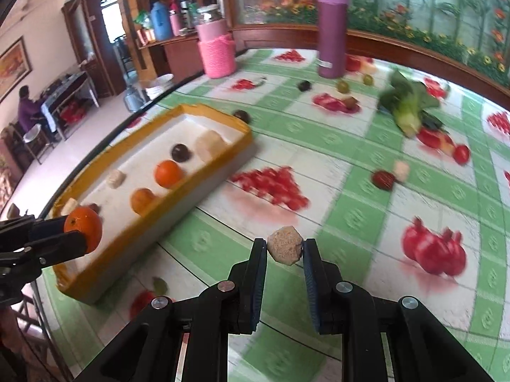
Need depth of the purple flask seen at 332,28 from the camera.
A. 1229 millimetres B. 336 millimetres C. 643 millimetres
B
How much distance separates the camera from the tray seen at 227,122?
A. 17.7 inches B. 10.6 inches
B
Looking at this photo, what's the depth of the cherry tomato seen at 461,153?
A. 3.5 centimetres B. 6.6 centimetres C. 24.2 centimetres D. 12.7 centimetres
C
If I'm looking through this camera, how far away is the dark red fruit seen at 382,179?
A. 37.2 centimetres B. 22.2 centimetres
B
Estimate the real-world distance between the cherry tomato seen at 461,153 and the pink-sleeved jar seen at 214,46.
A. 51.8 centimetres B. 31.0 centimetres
A
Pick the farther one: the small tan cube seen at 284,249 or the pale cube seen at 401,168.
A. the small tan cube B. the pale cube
B
